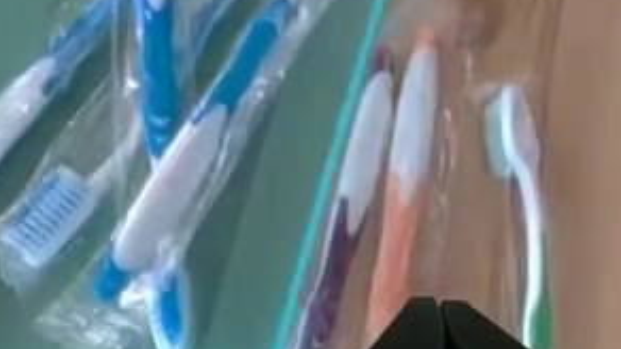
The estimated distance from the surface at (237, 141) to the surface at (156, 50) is 0.041 m.
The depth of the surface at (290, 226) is 0.238 m.
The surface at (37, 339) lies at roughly 0.223 m from the camera.
